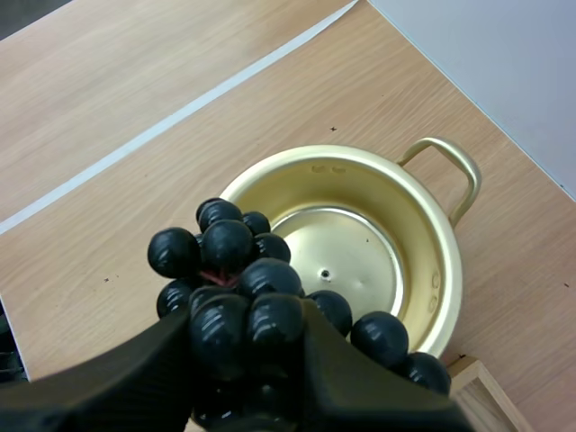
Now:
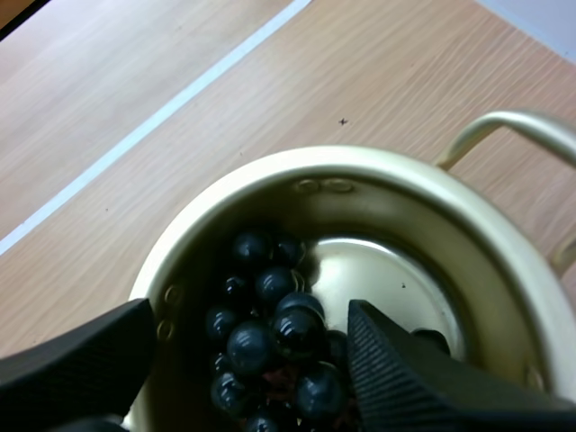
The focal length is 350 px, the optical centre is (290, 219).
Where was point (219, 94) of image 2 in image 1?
[240, 97]
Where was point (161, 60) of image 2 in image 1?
[192, 63]
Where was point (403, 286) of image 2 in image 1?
[367, 241]
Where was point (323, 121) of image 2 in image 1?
[319, 127]
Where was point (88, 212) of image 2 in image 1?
[130, 176]
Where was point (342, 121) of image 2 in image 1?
[332, 129]
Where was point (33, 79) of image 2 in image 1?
[72, 61]
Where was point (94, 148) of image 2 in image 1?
[133, 126]
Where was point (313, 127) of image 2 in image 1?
[312, 130]
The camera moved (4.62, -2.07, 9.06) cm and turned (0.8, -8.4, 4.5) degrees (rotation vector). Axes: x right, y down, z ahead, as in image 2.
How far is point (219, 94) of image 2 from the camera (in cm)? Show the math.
Match in image 1: (240, 97)
Lens distortion: small
With the camera's turn undone = (240, 97) rotated by (-0.8, 8.4, -4.5) degrees = (283, 106)
Disparity in x = 283 - 219 = 64 px
Pixels from centre = 283 - 290 = -7 px
Depth = (focal length × move right - pixels from centre × move ahead) / disparity = (350 × 4.62 - (-7) × 9.06) / 64 = (1617 - (-63.42)) / 64 = 1680.42 / 64 = 26.3 cm
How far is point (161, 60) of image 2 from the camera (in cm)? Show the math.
Match in image 1: (192, 63)
Lens distortion: small
With the camera's turn undone = (192, 63) rotated by (-0.8, 8.4, -4.5) degrees = (235, 80)
Disparity in x = 235 - 161 = 74 px
Pixels from centre = 235 - 290 = -55 px
Depth = (focal length × move right - pixels from centre × move ahead) / disparity = (350 × 4.62 - (-55) × 9.06) / 74 = (1617 - (-498.3)) / 74 = 2115.3 / 74 = 28.6 cm
